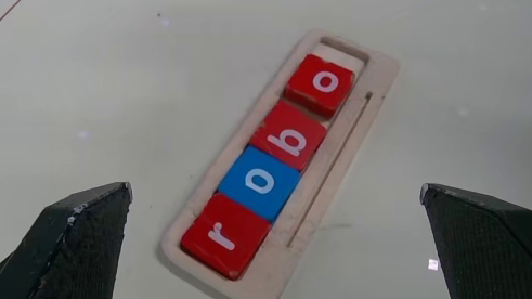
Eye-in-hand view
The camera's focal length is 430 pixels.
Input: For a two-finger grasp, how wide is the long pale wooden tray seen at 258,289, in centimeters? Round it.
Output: Approx. 6 cm.
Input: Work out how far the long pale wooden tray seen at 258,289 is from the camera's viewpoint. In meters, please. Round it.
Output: Approx. 0.19 m.
